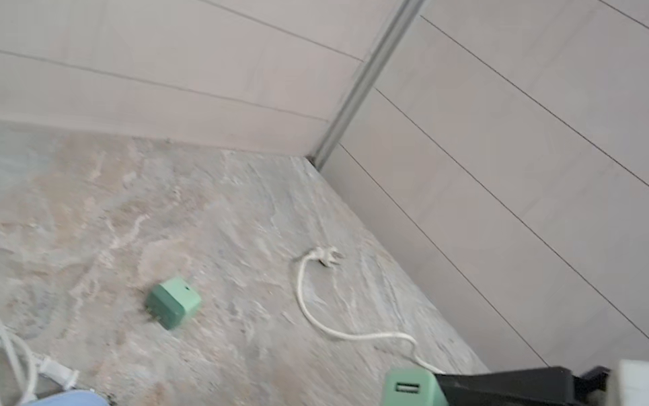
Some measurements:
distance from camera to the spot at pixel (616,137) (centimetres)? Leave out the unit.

73.8

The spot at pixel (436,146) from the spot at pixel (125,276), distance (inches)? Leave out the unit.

24.4

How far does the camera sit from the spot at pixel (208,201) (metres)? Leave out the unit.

0.648

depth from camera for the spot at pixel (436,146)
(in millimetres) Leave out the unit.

891

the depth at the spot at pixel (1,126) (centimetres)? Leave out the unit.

51.6

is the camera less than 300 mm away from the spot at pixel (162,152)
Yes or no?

No.

